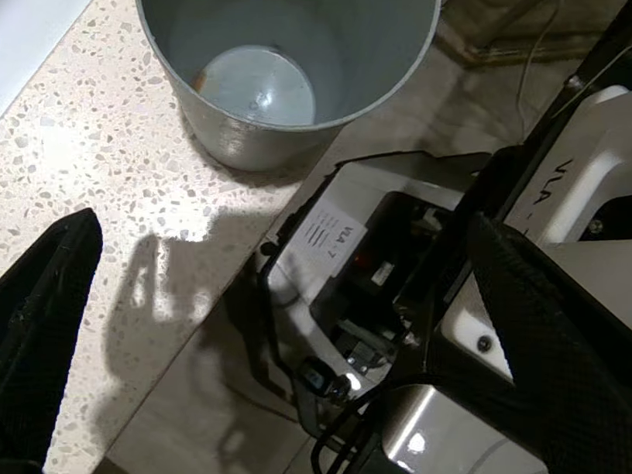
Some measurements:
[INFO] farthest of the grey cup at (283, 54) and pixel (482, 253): the grey cup at (283, 54)
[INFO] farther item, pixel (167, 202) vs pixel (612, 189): pixel (612, 189)
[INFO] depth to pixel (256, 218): 23.0cm
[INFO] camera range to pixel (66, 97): 21.6cm
